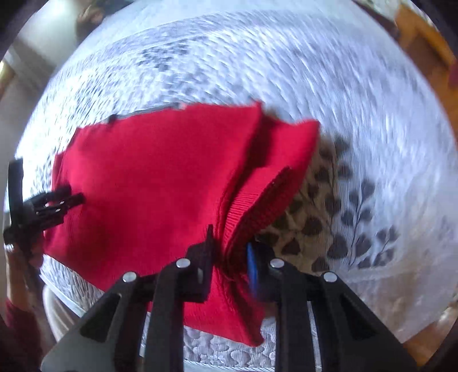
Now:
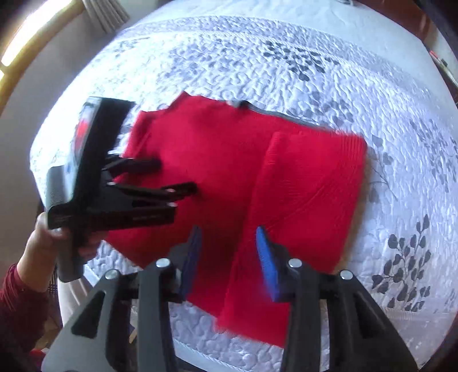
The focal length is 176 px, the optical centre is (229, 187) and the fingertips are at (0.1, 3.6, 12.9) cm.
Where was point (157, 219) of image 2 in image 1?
[55, 222]
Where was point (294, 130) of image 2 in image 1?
[146, 120]
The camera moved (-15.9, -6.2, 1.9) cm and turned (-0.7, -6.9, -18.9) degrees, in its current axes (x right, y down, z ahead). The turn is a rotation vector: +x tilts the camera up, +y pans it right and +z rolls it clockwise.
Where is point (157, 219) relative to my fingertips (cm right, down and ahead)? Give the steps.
In image 1: (55, 222)
Lens distortion: too large to triangulate
Depth by eye: about 14.6 cm
Right of the camera: about -6.4 cm
Down from the camera: about 2.8 cm
Offset = (right, down, depth) - fingertips = (-6.4, 2.8, 14.6) - (0.1, 3.6, 12.9) = (-6.5, -0.8, 1.7) cm
If I closed now, would that point be between the fingertips? no
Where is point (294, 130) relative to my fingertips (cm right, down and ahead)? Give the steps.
In image 1: (146, 120)
Lens distortion: too large to triangulate
Depth by eye: about 23.3 cm
Right of the camera: about 9.3 cm
Down from the camera: about -8.3 cm
Offset = (right, down, depth) - fingertips = (9.3, -8.3, 23.3) - (0.1, 3.6, 12.9) = (9.2, -11.9, 10.4) cm
If I closed now, would that point be between the fingertips? no
